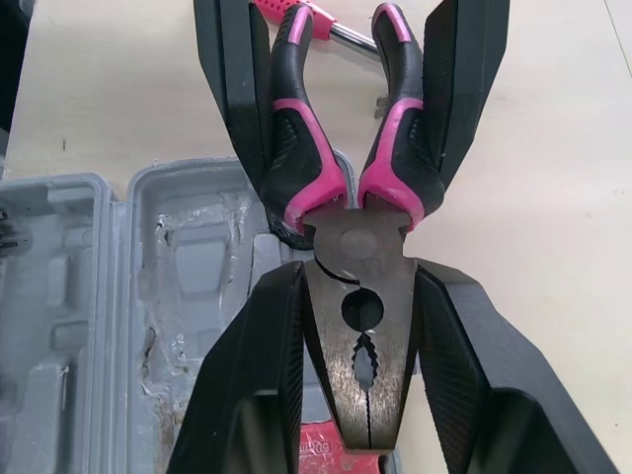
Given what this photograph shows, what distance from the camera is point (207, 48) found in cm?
9.2

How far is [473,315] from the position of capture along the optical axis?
0.220 feet

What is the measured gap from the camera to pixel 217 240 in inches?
8.17

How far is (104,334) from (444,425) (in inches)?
6.66

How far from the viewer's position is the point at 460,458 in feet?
0.215

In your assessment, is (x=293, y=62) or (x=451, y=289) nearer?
(x=451, y=289)

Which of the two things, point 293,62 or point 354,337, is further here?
point 293,62

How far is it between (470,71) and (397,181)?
0.031 metres

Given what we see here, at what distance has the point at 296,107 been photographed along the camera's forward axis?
0.111 meters

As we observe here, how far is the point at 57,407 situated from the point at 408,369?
17.6cm

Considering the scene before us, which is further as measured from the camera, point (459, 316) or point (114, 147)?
point (114, 147)

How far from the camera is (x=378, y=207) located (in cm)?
9.5

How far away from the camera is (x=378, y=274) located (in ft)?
0.274

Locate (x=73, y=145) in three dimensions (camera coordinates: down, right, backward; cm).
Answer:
(-5.6, -14.6, -23.3)

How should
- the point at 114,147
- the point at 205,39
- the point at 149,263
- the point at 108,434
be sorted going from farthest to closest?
the point at 114,147 > the point at 149,263 > the point at 108,434 > the point at 205,39

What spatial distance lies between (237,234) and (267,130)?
116 mm

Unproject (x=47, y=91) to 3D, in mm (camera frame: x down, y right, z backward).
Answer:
(-94, -171, -246)

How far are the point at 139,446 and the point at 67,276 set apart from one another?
92 millimetres

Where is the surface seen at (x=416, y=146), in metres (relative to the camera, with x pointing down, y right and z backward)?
(-0.024, 0.026, -0.102)

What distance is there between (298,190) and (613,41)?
295 mm

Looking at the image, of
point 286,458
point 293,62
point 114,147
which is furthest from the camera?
point 114,147

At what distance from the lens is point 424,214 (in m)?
0.097

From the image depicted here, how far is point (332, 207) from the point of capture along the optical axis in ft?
0.311
